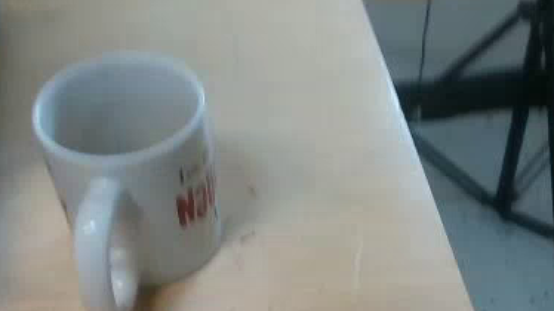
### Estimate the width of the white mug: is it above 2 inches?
yes

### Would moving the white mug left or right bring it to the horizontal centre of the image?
right

